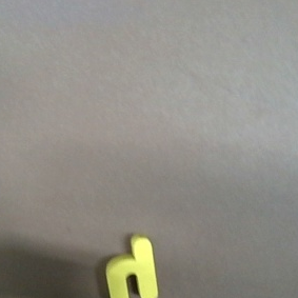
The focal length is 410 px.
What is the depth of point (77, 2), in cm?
16.6
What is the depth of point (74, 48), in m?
0.17
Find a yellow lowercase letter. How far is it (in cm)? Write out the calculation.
Pixel: (134, 272)
Endpoints: (105, 275), (155, 268)
Size in the image = √((155 − 105)² + (275 − 268)²) = 50 px
Actual size ≈ 2.4 cm
Distance from the camera = focal length × actual size / size in the image = 410 × 2.4 / 50 = 19.7 cm
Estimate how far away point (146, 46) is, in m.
0.17
